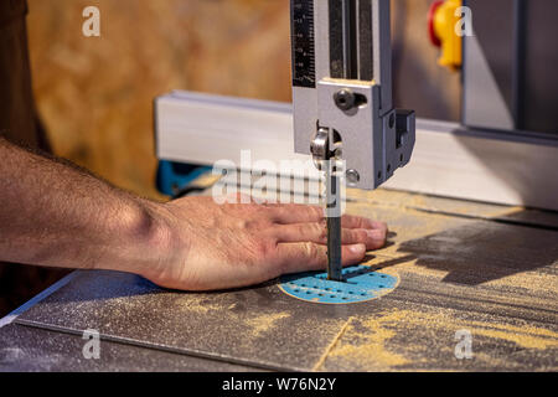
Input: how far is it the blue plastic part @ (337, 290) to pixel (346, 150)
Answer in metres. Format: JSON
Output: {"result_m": 0.118}
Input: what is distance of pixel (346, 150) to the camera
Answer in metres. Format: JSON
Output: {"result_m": 0.851}
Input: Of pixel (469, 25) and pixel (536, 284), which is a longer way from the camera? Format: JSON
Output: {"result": "pixel (469, 25)"}
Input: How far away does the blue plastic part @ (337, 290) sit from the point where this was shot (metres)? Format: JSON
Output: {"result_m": 0.918}
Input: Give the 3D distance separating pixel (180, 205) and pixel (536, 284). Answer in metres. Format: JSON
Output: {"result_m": 0.271}
